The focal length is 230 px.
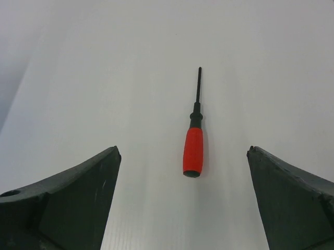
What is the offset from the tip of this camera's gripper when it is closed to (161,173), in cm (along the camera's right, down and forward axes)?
(-1.7, 3.9, 11.7)

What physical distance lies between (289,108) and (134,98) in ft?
0.69

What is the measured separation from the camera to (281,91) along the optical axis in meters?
0.29

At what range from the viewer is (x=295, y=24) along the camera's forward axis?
0.35 metres

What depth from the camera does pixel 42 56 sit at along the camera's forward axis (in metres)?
0.40

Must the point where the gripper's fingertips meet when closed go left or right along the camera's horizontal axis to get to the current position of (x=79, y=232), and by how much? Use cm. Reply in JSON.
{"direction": "left", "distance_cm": 4.8}

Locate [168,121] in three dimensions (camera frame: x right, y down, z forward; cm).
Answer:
(0.2, -0.4, 29.8)

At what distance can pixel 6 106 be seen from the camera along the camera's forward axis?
358 millimetres

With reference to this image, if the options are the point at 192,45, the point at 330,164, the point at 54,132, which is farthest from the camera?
the point at 192,45

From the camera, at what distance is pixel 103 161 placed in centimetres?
12.3

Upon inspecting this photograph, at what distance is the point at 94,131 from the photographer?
31.0cm

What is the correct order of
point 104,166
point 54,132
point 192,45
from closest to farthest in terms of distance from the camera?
point 104,166, point 54,132, point 192,45

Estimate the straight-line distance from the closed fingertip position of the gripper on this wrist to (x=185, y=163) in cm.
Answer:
10.2

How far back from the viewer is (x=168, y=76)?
335 mm

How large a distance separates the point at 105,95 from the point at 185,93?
11.6 cm

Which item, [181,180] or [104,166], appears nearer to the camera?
[104,166]

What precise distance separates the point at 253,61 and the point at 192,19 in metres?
0.14

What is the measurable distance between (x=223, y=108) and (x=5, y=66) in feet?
1.22

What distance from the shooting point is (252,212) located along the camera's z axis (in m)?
0.23

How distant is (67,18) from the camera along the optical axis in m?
0.45

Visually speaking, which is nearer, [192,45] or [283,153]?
[283,153]

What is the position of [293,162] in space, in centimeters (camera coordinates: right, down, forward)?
(14.5, 4.3, 24.5)

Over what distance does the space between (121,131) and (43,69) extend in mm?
190

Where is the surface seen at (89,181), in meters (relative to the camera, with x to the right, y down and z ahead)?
(-0.035, 0.026, 0.106)

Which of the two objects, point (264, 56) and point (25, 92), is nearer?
point (264, 56)

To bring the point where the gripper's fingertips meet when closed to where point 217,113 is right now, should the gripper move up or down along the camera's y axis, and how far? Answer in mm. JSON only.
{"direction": "up", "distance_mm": 33}

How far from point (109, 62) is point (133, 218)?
242mm
